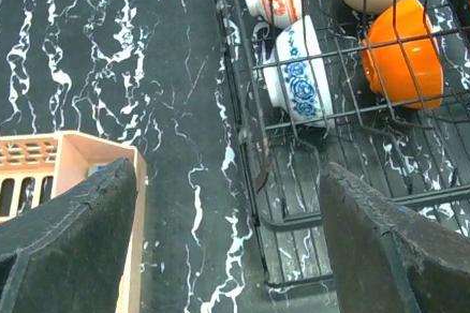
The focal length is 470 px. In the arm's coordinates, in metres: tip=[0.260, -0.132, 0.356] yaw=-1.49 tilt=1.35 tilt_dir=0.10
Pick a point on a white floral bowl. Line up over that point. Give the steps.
White floral bowl: at (294, 78)
Where the gripper would land: (254, 290)
Offset right in the image ≈ 0.042 m
Offset up in the image ≈ 0.174 m
Image right, in the arm's axes = (cos(yaw), sin(yaw)) = (cos(-1.49), sin(-1.49)) = (0.081, -0.997)
Image up, in the arm's axes = (-sin(yaw), cos(yaw)) = (0.997, 0.081)
Move = offset right × image right + offset up × image up = 0.042 × (0.081, -0.997) + 0.174 × (0.997, 0.081) = (0.177, -0.028) m
Goal = tip + move = (0.260, -0.132) + (0.177, -0.028) = (0.437, -0.160) m
Distance to move = √(0.177² + (-0.028)²) = 0.179 m
Lined up to begin with (within 0.02 m)? 0.179 ≥ 0.02, so no
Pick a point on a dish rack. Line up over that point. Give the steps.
Dish rack: at (465, 159)
Where the gripper would land: (254, 290)
Offset right in the image ≈ 0.227 m
Offset up in the image ≈ 0.131 m
Image right, in the arm's axes = (cos(yaw), sin(yaw)) = (cos(-1.49), sin(-1.49)) = (0.081, -0.997)
Image up, in the arm's axes = (-sin(yaw), cos(yaw)) = (0.997, 0.081)
Move = offset right × image right + offset up × image up = 0.227 × (0.081, -0.997) + 0.131 × (0.997, 0.081) = (0.149, -0.216) m
Goal = tip + move = (0.260, -0.132) + (0.149, -0.216) = (0.409, -0.348) m
Distance to move = √(0.149² + (-0.216)²) = 0.262 m
Lined up to begin with (within 0.02 m)? 0.262 ≥ 0.02, so no
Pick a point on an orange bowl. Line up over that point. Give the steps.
Orange bowl: at (401, 57)
Where the gripper would land: (254, 290)
Offset right in the image ≈ 0.144 m
Offset up in the image ≈ 0.196 m
Image right, in the arm's axes = (cos(yaw), sin(yaw)) = (cos(-1.49), sin(-1.49)) = (0.081, -0.997)
Image up, in the arm's axes = (-sin(yaw), cos(yaw)) = (0.997, 0.081)
Move = offset right × image right + offset up × image up = 0.144 × (0.081, -0.997) + 0.196 × (0.997, 0.081) = (0.207, -0.128) m
Goal = tip + move = (0.260, -0.132) + (0.207, -0.128) = (0.467, -0.260) m
Distance to move = √(0.207² + (-0.128)²) = 0.243 m
Lined up to begin with (within 0.02 m)? 0.243 ≥ 0.02, so no
